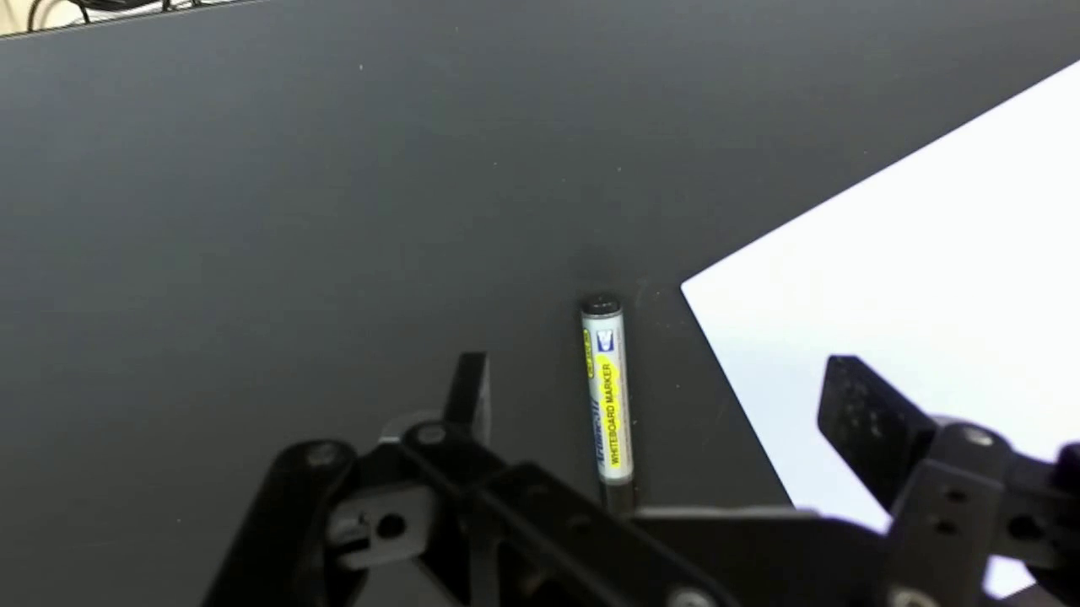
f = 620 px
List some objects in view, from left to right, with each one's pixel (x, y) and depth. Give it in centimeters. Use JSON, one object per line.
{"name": "whiteboard marker", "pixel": [602, 314], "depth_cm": 27.7}
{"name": "white board", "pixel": [952, 270], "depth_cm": 29.7}

